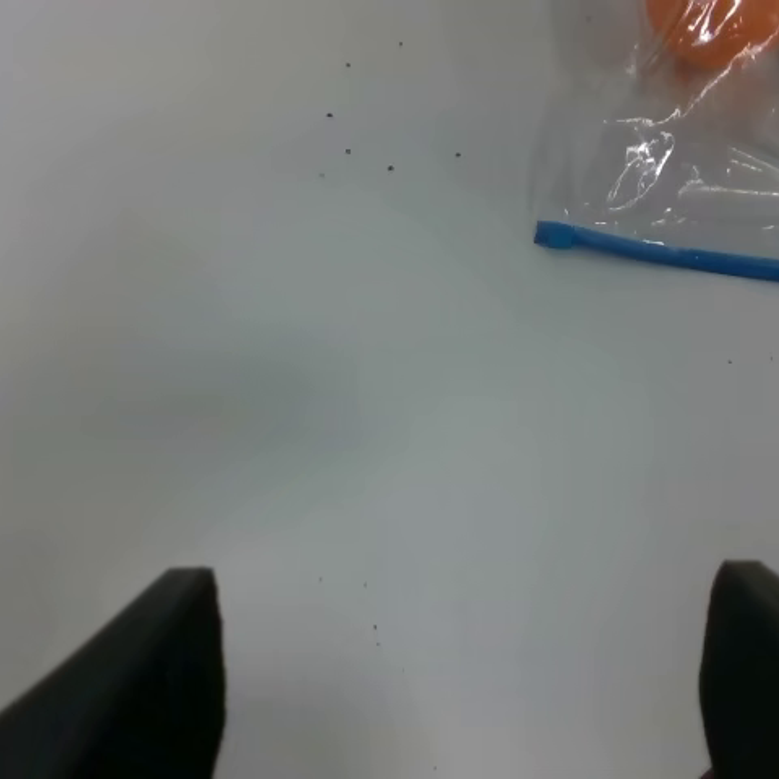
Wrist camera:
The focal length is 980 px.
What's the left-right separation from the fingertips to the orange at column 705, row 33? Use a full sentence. The arm's lateral step to align the jaws with the orange at column 705, row 33 is 13.1 cm to the right.
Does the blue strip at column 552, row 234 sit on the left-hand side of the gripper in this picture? no
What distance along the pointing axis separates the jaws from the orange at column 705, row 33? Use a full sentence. Counting only the direction the gripper points, the orange at column 705, row 33 is ahead of the jaw tips by 41.9 cm.
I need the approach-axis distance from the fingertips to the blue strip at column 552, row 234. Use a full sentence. Along where the gripper points, the separation between its tips and the blue strip at column 552, row 234 is 34.5 cm.
